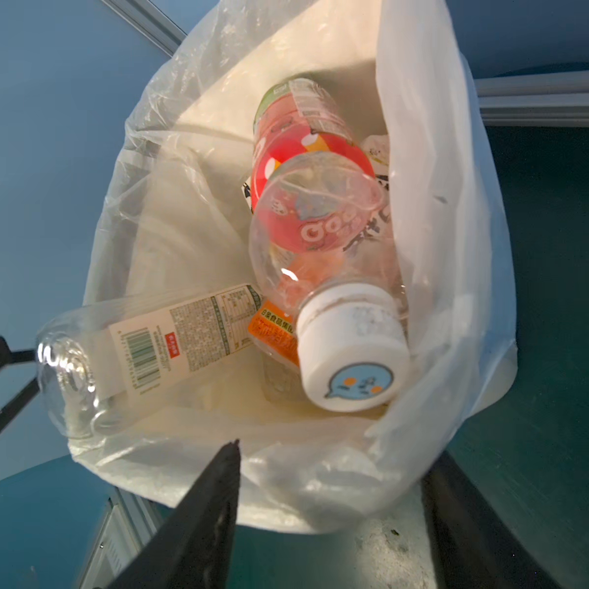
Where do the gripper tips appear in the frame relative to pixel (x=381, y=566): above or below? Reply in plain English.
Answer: The gripper tips appear above pixel (x=381, y=566) in the frame.
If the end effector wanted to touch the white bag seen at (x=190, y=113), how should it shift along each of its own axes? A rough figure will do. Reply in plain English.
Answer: The displacement from the fingertips to the white bag in the end-effector frame is 99 millimeters to the left, 83 millimeters up and 205 millimeters forward.
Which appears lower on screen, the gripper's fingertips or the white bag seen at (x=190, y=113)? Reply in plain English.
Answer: The gripper's fingertips are lower in the camera image.
